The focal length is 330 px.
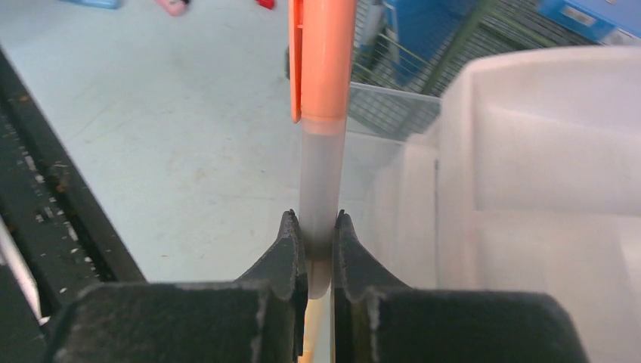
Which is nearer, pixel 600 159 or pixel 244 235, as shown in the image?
pixel 600 159

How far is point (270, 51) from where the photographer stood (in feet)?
1.547

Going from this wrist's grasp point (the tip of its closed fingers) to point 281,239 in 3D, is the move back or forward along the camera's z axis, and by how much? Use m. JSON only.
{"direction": "back", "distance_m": 0.044}

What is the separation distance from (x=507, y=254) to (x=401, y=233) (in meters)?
0.094

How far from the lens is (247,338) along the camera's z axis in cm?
3.1

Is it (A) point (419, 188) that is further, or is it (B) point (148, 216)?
(B) point (148, 216)

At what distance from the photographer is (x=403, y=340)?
0.101ft

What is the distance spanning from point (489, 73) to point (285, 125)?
0.277 metres

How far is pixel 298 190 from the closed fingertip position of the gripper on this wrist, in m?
0.250

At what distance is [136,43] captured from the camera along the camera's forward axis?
443 mm

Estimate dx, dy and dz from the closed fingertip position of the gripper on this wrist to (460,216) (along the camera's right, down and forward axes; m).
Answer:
(0.074, 0.002, 0.022)

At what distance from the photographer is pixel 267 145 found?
0.414 metres

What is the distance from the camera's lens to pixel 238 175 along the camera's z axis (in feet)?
1.290

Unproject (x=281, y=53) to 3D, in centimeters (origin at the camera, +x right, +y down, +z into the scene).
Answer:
(-6.1, -18.7, 47.3)

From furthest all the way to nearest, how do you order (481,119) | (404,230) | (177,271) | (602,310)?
1. (177,271)
2. (404,230)
3. (481,119)
4. (602,310)

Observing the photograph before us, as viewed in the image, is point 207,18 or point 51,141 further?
point 207,18

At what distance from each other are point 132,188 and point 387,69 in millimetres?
360

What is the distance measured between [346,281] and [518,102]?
0.659ft

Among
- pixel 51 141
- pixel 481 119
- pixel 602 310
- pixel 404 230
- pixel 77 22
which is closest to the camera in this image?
pixel 602 310

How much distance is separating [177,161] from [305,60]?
33.9 centimetres

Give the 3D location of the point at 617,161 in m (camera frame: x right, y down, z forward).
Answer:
(0.199, -0.014, 0.218)

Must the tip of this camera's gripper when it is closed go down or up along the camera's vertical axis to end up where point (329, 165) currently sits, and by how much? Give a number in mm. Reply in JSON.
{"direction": "up", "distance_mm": 22}

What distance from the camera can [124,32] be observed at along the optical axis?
0.446 meters

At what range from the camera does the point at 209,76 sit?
0.440 m

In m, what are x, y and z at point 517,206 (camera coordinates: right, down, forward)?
(0.116, 0.015, 0.194)

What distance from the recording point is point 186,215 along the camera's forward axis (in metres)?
0.367

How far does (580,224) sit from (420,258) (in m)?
0.105
